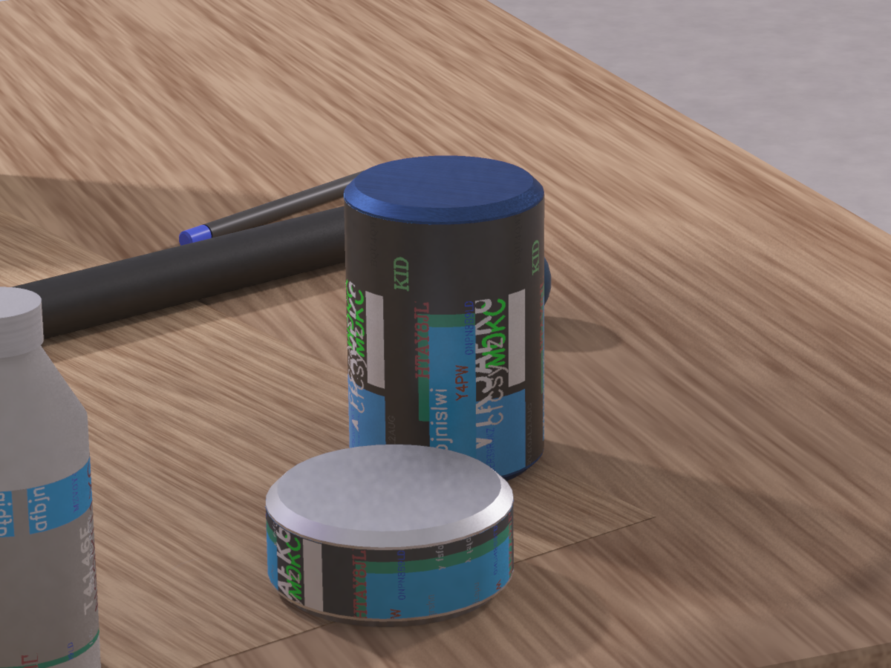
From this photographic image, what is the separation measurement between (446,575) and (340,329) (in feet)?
0.986

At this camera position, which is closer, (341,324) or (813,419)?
(813,419)

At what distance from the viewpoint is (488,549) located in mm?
1036

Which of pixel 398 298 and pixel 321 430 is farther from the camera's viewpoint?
pixel 321 430

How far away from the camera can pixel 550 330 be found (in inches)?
51.45

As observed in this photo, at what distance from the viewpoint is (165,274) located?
51.96 inches

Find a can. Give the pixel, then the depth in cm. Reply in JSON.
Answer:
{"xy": [390, 535], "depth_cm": 101.9}

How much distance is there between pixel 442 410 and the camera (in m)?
1.127

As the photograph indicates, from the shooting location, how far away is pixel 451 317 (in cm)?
111.5

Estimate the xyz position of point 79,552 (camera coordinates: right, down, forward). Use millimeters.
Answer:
(-115, 69, 970)

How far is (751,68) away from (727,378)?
334.4cm

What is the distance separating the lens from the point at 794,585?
106.1 centimetres

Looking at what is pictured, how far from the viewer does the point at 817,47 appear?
4667mm

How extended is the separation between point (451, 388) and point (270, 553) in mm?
111

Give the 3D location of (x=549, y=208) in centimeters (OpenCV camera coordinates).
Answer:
(5.0, -6.0, 146.8)

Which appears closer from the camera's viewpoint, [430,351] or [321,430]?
[430,351]

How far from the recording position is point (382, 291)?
1.119 metres

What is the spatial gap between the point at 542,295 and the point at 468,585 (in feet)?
0.492
